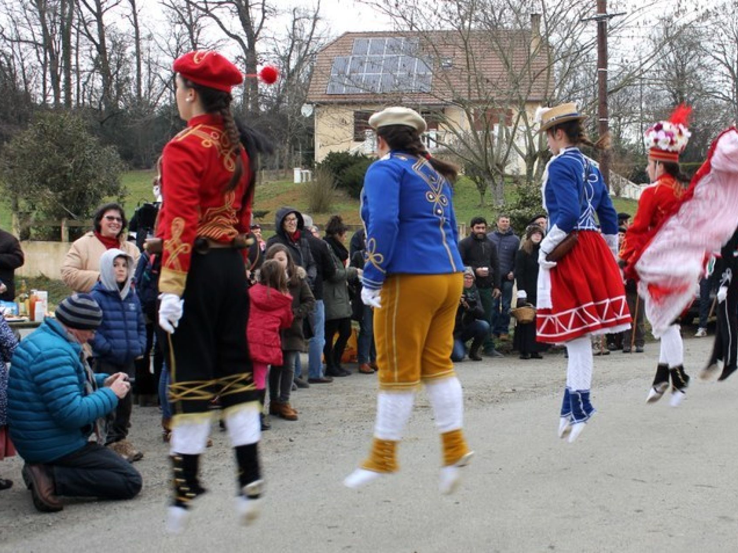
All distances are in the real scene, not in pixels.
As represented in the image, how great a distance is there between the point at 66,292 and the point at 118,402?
42.4ft

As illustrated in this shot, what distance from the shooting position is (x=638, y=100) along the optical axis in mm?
23505

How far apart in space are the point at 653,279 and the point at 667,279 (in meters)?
0.11

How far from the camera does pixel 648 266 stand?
6.03 m

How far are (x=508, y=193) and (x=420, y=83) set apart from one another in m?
8.97

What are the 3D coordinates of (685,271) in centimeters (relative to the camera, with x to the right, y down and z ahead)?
(203, -3, 582)

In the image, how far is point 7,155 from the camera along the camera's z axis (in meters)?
21.4

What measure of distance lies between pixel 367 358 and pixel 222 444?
14.1 feet

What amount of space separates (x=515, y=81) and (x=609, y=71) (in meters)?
2.31

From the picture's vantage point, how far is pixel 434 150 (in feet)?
82.9

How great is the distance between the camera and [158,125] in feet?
124

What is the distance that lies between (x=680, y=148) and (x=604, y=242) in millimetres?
881

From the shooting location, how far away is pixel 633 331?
13760 millimetres

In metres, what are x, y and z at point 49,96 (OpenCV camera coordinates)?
(-12.79, -7.20, 36.83)

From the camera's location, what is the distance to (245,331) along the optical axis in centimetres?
437

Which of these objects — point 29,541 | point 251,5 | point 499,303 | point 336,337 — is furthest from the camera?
point 251,5

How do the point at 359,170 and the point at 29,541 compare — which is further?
the point at 359,170

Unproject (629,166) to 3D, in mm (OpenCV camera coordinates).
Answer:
(10121, -4279, 35380)

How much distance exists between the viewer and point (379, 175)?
187 inches

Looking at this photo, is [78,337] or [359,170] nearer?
[78,337]

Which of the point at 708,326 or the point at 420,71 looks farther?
the point at 420,71

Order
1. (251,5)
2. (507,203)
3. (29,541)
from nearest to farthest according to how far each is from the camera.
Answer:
(29,541) < (507,203) < (251,5)

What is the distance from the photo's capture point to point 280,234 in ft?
33.8
